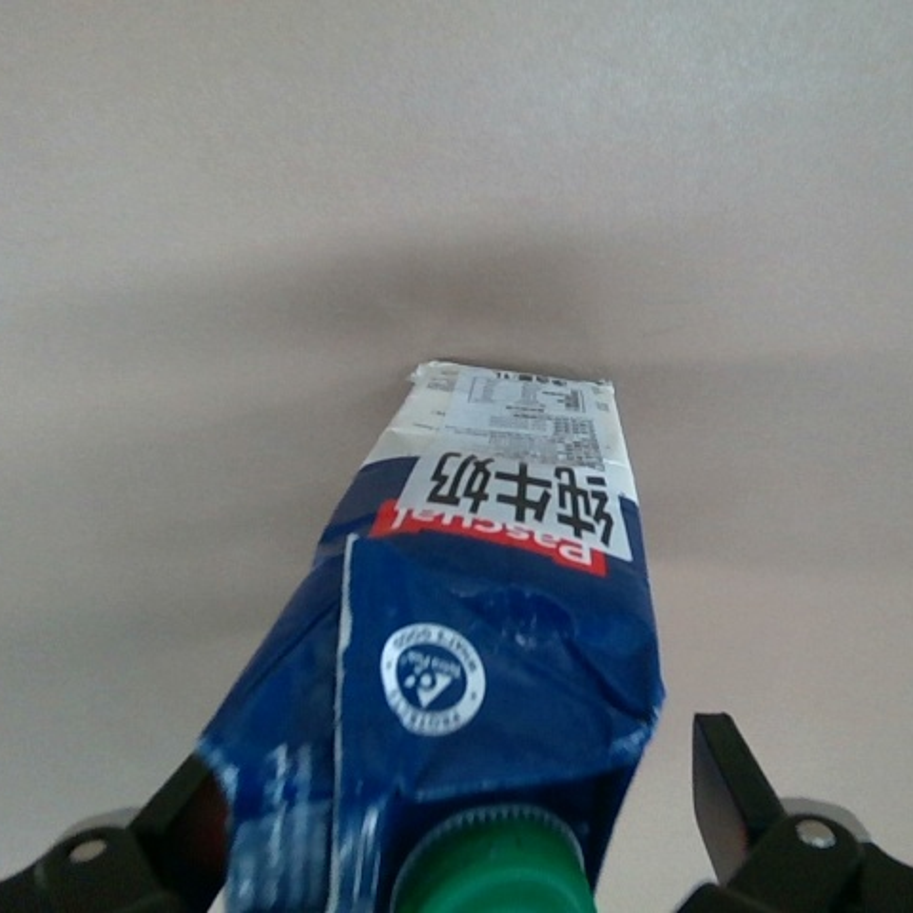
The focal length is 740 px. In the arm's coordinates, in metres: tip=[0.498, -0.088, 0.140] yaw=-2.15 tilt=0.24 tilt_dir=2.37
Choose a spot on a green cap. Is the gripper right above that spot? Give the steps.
Green cap: at (497, 856)
Spot straight below the gripper: (511, 486)
Gap right in the image ~ 0.009 m
Gap up in the image ~ 0.021 m, ignoring height (the point only appears below the landing spot because of the viewpoint)
Image right, in the arm's axes = (cos(yaw), sin(yaw)) = (cos(-2.15), sin(-2.15)) = (-0.547, -0.837)
Image up, in the arm's axes = (-sin(yaw), cos(yaw)) = (0.837, -0.547)
Move = gap right * image right + gap up * image up = 0.009 * (-0.547, -0.837) + 0.021 * (0.837, -0.547) = (0.013, -0.019) m
New position = tip + move = (0.498, -0.088) + (0.013, -0.019) = (0.511, -0.107) m
Length of the move = sqrt(0.013**2 + (-0.019)**2) = 0.023 m
Lined up (within 0.02 m)? 0.023 >= 0.02, so no
